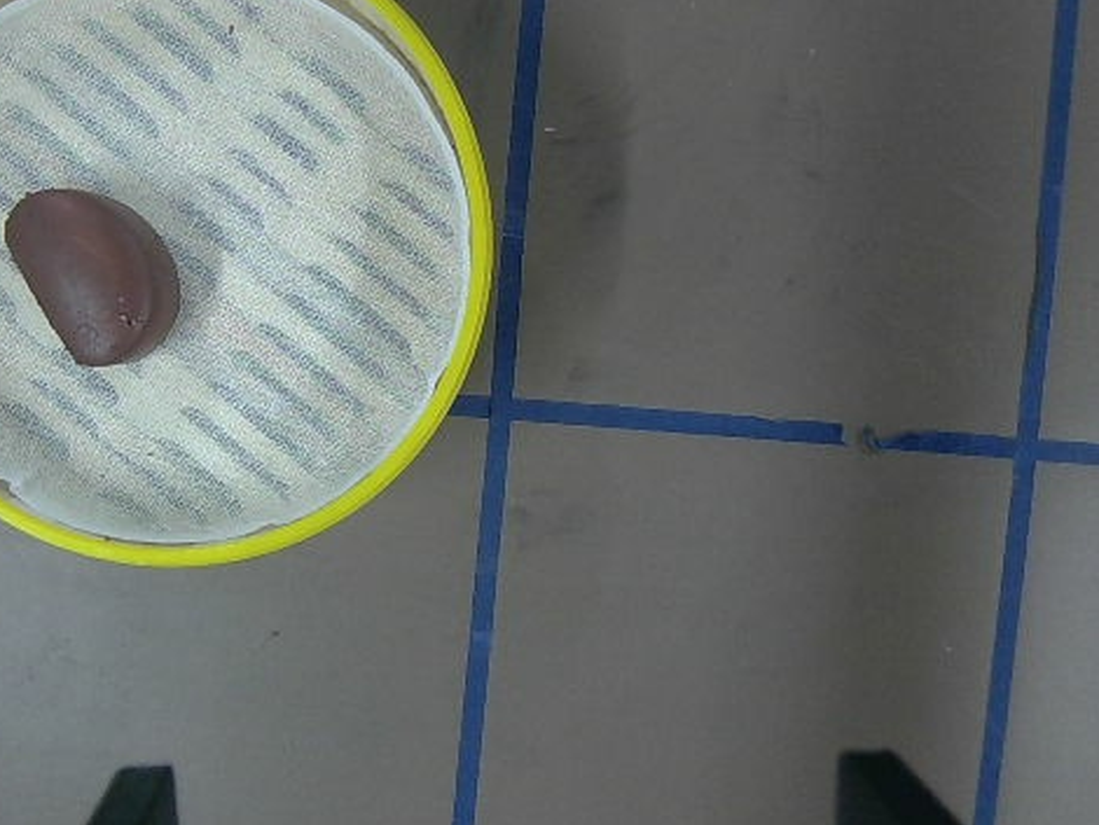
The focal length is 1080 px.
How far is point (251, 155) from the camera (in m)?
0.392
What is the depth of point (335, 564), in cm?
48.4
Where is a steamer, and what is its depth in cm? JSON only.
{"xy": [274, 386], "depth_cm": 40.4}
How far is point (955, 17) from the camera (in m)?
0.476
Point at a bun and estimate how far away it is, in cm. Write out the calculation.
Pixel: (94, 274)
Edge pixels: (52, 191), (147, 352)
Size in the image = sqrt((147 - 52)^2 + (352 - 191)^2) = 187 px
Actual size: about 6.3 cm
Distance from the camera = focal length * actual size / size in the image = 1080 * 6.3 / 187 = 36.4 cm
